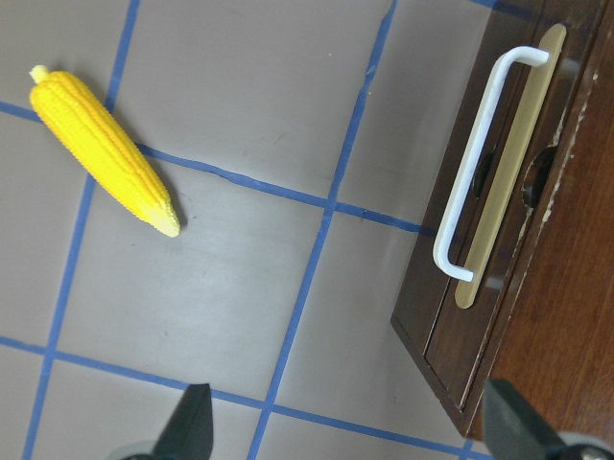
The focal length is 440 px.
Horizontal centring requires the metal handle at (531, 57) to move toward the left.
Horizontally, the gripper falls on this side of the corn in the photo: right
